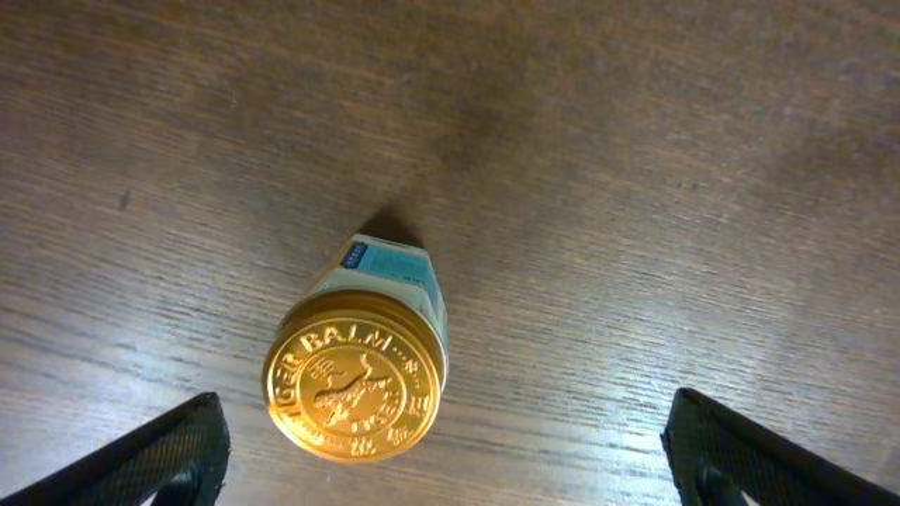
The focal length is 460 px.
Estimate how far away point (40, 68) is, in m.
0.126
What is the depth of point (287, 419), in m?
0.099
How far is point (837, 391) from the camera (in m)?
0.164
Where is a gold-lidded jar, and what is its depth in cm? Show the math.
Position in the image: (355, 371)
Edges: (279, 330), (446, 372)
Span in the image = √((446 - 279)² + (372 - 330)²) = 172 px
Physical span ≈ 3.8 cm
Depth = focal length × physical span / span in the image = 460 × 3.8 / 172 = 10.2 cm
